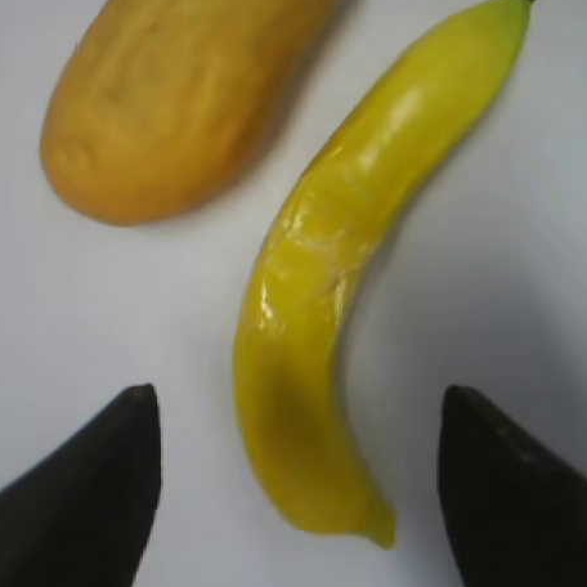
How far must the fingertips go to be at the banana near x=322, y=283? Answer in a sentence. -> Distance from the claw tips to the banana near x=322, y=283 is estimated at 2.6 in.
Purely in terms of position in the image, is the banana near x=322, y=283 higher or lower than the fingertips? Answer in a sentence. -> The banana near x=322, y=283 is higher in the image.
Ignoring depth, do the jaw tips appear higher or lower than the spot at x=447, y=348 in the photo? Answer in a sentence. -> In the photo, the jaw tips appear lower than the spot at x=447, y=348.
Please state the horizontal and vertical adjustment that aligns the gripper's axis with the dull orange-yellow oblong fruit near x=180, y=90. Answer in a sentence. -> The alignment correction needed for the dull orange-yellow oblong fruit near x=180, y=90 in the gripper's frame is 1.2 in to the left and 2.3 in up.
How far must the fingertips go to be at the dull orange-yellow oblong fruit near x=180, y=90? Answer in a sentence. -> Distance from the claw tips to the dull orange-yellow oblong fruit near x=180, y=90 is estimated at 3.6 in.
